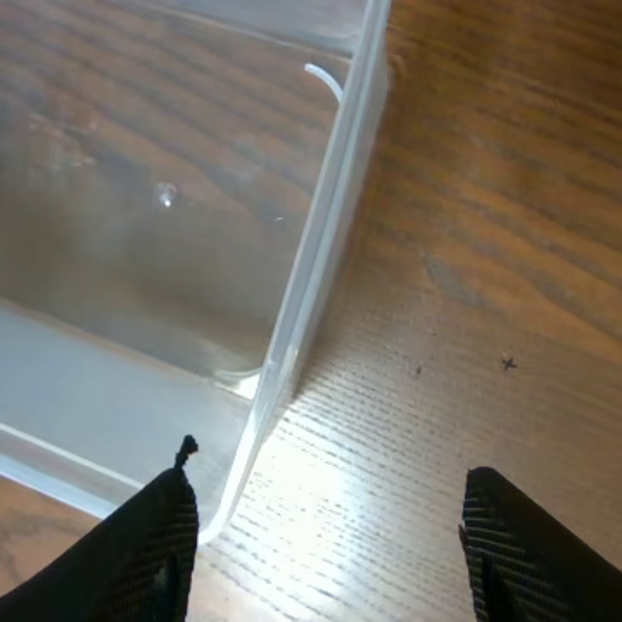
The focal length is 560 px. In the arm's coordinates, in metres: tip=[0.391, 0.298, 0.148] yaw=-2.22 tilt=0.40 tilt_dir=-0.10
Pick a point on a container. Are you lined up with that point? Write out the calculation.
Container: at (73, 165)
Spot straight below the gripper: (405, 358)
Error right in the image ≈ -0.163 m
Error up in the image ≈ 0.089 m
Image right, in the arm's axes = (cos(yaw), sin(yaw)) = (cos(-2.22), sin(-2.22)) = (-0.605, -0.797)
Image up, in the arm's axes = (-sin(yaw), cos(yaw)) = (0.797, -0.605)
Move = error right × image right + error up × image up = -0.163 × (-0.605, -0.797) + 0.089 × (0.797, -0.605) = (0.170, 0.076) m
New position = tip + move = (0.391, 0.298) + (0.170, 0.076) = (0.561, 0.374) m
Length of the move = √(0.170² + 0.076²) = 0.186 m
Lined up (within 0.02 m)? 0.186 ≥ 0.02, so no
